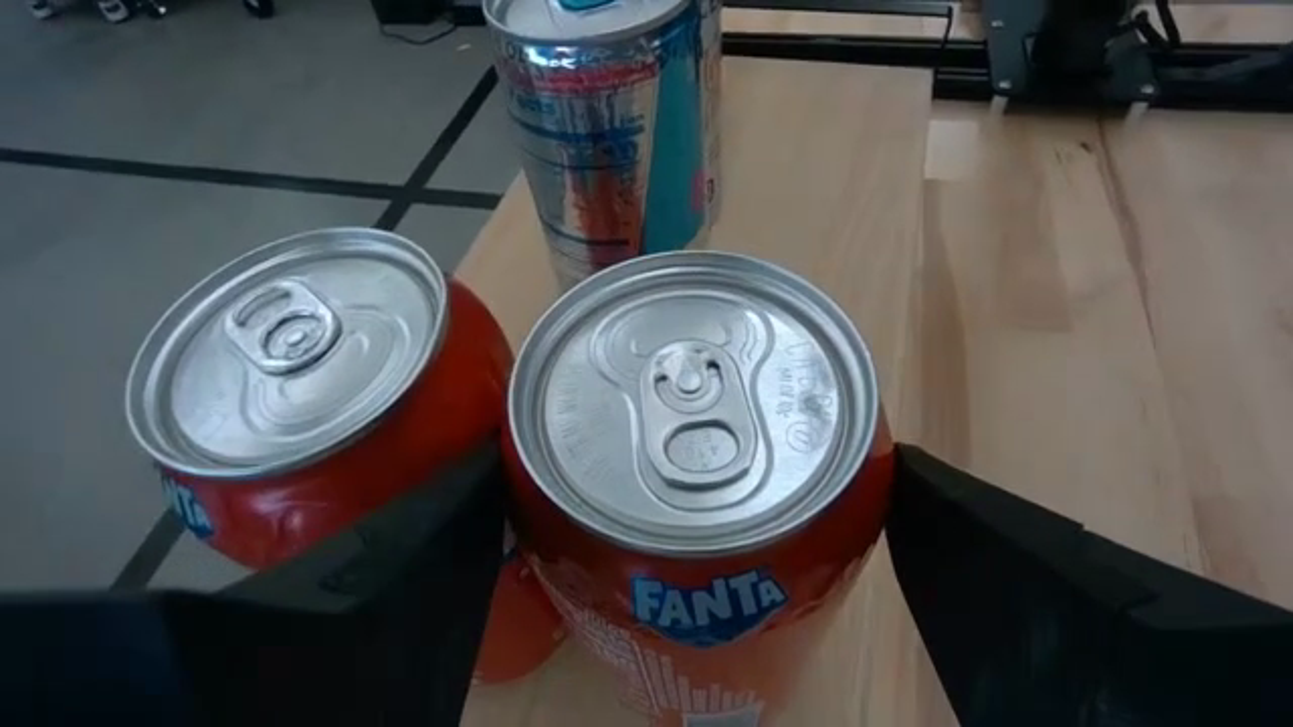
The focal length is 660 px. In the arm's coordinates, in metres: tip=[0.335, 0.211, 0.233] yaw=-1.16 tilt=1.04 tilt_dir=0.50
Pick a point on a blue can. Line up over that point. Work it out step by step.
Blue can: at (599, 59)
Where the gripper would land: (711, 484)
Error right in the image ≈ -0.018 m
Error up in the image ≈ 0.092 m
Image right, in the arm's axes = (cos(yaw), sin(yaw)) = (cos(-1.16), sin(-1.16)) = (0.399, -0.917)
Image up, in the arm's axes = (-sin(yaw), cos(yaw)) = (0.917, 0.399)
Move = error right * image right + error up * image up = -0.018 * (0.399, -0.917) + 0.092 * (0.917, 0.399) = (0.077, 0.053) m
Target = tip + move = (0.335, 0.211) + (0.077, 0.053) = (0.412, 0.264) m
Distance to move = sqrt(0.077^2 + 0.053^2) = 0.093 m
Lined up before the move (within 0.02 m)? 0.093 >= 0.02, so no
